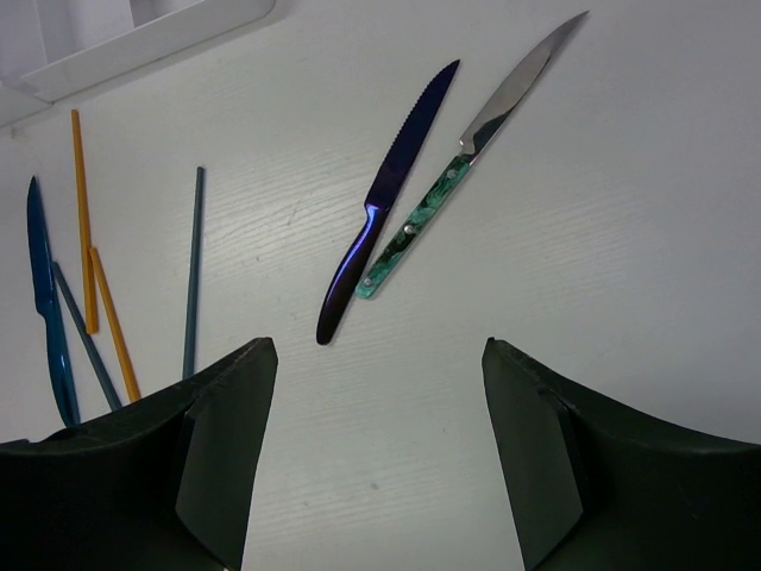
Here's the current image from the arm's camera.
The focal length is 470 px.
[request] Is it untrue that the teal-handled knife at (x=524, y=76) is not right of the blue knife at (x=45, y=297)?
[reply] yes
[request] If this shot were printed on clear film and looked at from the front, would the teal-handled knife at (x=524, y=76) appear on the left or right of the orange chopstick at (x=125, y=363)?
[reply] right
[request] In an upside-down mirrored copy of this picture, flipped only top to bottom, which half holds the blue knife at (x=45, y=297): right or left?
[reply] left
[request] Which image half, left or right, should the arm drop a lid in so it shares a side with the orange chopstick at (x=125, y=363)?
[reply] left
